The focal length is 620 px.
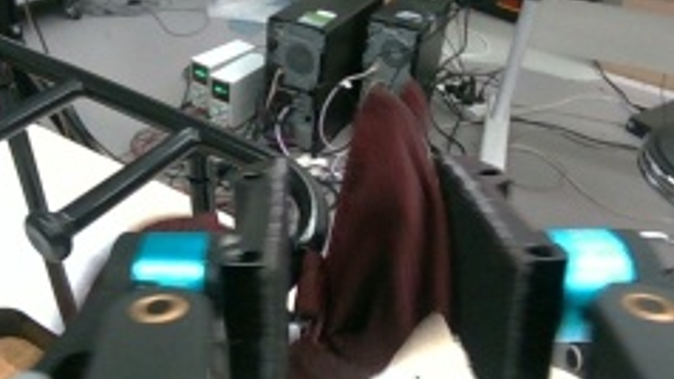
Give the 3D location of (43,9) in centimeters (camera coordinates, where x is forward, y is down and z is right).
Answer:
(231.3, -69.9, -113.9)

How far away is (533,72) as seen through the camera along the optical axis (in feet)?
7.498

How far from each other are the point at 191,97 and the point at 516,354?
70.83 inches

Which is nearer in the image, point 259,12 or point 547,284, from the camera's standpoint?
point 547,284

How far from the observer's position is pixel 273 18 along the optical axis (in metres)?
1.518

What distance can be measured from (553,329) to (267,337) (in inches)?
1.44

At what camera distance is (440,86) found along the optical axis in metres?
2.020

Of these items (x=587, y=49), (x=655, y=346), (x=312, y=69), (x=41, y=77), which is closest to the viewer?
(x=655, y=346)

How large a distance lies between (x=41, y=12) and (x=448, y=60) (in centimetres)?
155.8

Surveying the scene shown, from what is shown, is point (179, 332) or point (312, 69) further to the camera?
point (312, 69)

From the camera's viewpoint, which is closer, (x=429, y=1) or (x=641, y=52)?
(x=641, y=52)

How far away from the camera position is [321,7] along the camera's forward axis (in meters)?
1.600

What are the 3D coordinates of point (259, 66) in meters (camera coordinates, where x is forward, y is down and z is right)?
(1.784, -0.359, -0.229)

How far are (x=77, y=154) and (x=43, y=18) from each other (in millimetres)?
2065

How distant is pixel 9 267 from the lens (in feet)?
1.205

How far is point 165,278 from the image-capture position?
0.257 ft

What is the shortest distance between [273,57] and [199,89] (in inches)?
11.87

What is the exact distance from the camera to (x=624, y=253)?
83mm

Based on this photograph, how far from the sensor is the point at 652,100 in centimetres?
217.9

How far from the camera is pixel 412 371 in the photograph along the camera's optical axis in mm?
341

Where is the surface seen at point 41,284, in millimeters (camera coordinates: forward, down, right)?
(359, 57, -178)

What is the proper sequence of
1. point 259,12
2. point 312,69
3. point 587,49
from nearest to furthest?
point 312,69 < point 587,49 < point 259,12

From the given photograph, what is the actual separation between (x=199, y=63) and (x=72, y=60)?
578mm
